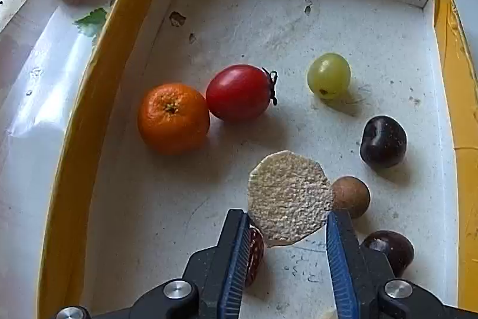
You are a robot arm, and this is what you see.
If this photo were rotated 90 degrees clockwise, would the tomato at [240, 92] be above or below the green grape at [328, 73]? above
If the green grape at [328, 73] were turned to face away from the tomato at [240, 92], which way would it face in the image, left or right? right
